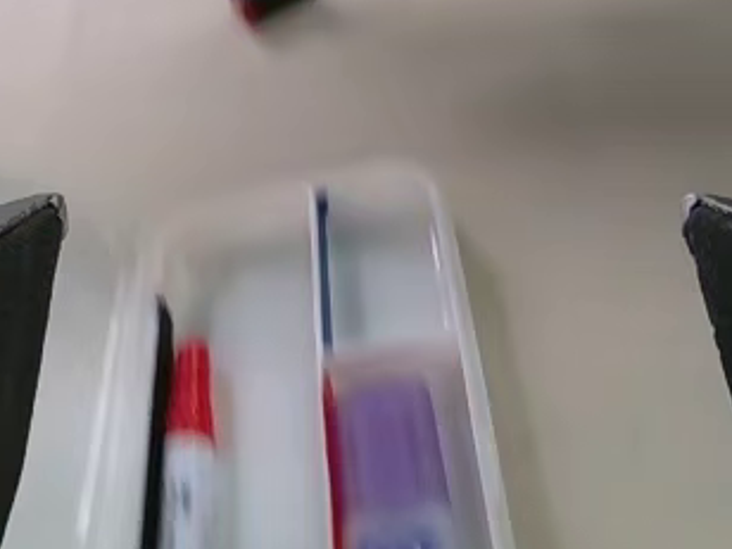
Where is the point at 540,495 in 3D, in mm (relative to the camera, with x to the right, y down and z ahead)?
(41, 52, 230)

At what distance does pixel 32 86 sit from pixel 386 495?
0.24 meters

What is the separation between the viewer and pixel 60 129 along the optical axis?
0.35 m

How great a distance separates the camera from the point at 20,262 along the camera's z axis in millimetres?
88

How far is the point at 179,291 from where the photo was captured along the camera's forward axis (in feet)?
0.94

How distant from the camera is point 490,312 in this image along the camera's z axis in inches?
10.27

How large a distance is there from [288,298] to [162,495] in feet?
0.22

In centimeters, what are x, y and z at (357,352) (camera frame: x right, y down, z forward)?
(-0.3, 2.1, 25.6)

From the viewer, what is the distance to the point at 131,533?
9.25 inches

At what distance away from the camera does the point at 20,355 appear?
0.09m

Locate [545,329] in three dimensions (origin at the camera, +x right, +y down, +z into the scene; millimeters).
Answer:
(47, 14, 254)

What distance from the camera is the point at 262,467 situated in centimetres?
24.8

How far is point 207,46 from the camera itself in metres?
0.36

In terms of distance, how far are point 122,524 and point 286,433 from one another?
47 millimetres

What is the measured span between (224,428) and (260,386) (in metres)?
0.01

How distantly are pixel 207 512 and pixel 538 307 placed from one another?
0.10 meters

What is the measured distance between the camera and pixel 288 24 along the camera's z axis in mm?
357
